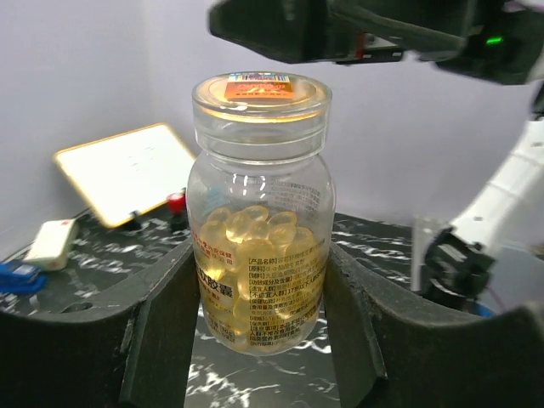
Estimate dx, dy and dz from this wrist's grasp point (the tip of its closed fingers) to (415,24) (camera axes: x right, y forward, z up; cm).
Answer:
(7.1, 0.3, 10.3)

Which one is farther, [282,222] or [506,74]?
[506,74]

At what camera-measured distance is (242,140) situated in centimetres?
8.4

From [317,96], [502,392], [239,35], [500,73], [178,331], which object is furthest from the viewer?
[500,73]

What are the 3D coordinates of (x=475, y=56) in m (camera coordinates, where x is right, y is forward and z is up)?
(0.171, 0.269, 0.122)

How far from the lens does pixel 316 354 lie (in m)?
0.48

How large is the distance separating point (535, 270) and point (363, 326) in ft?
2.58

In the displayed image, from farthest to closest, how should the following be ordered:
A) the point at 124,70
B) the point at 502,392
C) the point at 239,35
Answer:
the point at 124,70
the point at 239,35
the point at 502,392

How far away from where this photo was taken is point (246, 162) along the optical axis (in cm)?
8.8

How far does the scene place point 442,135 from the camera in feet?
2.28

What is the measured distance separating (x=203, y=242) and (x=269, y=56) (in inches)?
6.02

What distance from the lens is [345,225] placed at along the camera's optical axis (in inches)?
30.09

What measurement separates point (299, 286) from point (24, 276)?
59.9 centimetres

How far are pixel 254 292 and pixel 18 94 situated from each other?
0.71m

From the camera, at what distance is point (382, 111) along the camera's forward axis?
0.71 meters

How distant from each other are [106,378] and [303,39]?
0.21 meters

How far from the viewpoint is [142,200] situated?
73.9 centimetres

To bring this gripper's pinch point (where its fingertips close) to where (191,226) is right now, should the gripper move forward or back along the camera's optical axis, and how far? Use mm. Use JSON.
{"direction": "back", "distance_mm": 41}

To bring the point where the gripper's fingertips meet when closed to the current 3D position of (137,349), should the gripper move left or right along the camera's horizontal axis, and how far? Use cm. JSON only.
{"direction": "left", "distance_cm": 2.7}

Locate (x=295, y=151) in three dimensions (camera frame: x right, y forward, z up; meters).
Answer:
(0.008, 0.087, 0.014)

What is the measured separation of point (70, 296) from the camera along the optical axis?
549 millimetres

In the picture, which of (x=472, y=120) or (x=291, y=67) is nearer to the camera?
(x=472, y=120)

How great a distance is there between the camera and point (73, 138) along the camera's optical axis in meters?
0.73

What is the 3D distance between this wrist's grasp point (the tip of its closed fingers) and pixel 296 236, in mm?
51

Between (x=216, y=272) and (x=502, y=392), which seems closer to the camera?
(x=502, y=392)

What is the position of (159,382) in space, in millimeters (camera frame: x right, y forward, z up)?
(-29, 89, -47)

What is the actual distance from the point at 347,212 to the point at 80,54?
69.5cm
